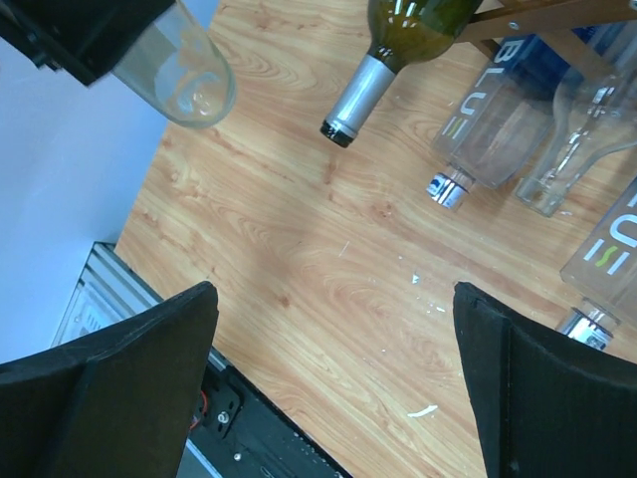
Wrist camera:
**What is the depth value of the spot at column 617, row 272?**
It's 0.272m away.

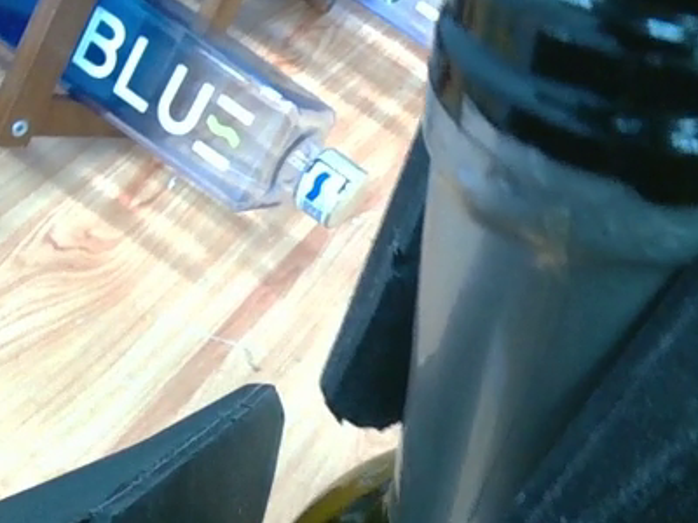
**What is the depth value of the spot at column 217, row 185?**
It's 0.372m away.

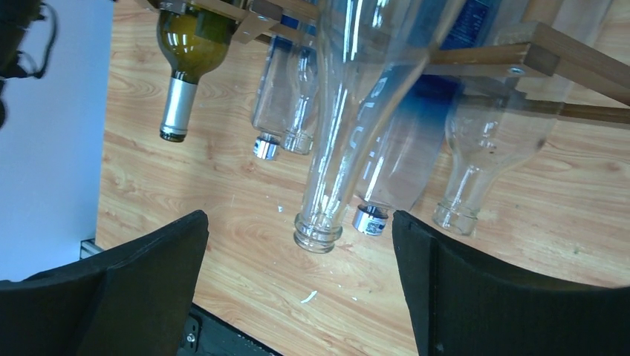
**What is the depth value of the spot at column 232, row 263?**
It's 0.535m away.

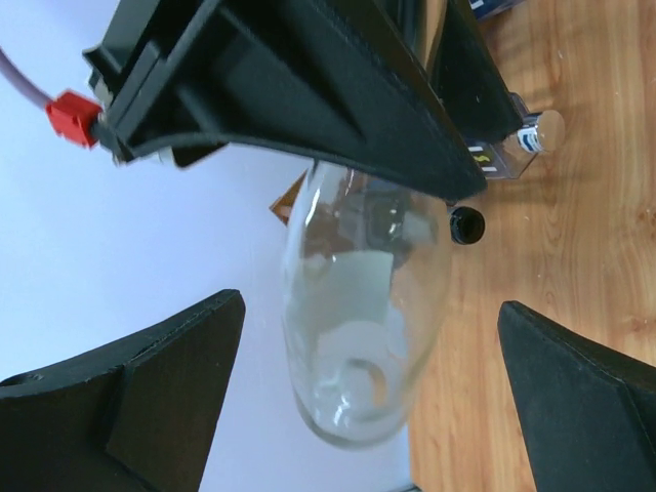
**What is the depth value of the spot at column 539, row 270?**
It's 0.449m away.

